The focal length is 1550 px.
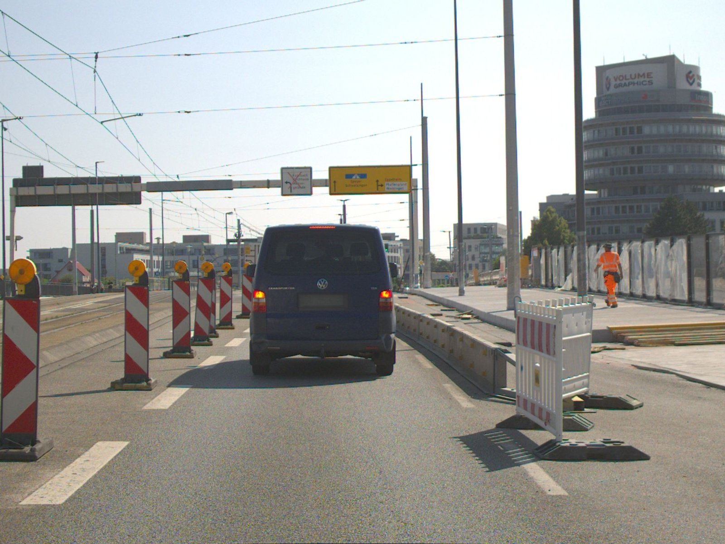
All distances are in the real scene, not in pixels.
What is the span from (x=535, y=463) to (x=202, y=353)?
12860 mm

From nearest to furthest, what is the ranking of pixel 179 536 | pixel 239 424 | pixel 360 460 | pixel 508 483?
1. pixel 179 536
2. pixel 508 483
3. pixel 360 460
4. pixel 239 424

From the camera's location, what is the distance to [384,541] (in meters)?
8.44

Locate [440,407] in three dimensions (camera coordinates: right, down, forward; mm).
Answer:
(809, 1392, 16101)

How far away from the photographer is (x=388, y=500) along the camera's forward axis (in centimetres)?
982

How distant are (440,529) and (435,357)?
15388 mm

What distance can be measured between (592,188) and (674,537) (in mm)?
23216

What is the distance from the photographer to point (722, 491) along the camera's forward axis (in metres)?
10.3

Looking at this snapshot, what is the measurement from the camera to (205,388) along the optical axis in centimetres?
1814

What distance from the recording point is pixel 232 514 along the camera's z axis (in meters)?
9.23

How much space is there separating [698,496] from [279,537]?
120 inches

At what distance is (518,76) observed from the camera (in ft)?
140

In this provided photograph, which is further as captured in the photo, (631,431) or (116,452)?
(631,431)

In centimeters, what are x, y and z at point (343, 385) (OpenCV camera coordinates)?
(-23, 136, 1877)

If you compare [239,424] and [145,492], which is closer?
[145,492]

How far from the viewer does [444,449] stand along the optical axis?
40.4ft

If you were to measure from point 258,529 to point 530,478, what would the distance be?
2.63 meters

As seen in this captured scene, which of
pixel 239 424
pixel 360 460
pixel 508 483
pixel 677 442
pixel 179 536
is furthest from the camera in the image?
pixel 239 424

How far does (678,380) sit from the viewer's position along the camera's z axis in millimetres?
19958

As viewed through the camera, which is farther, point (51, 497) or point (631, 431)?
point (631, 431)

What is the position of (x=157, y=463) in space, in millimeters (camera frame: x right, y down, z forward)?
(-1529, 1414, 11530)

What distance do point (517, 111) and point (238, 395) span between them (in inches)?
1046

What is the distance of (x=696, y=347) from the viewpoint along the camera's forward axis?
2781 cm
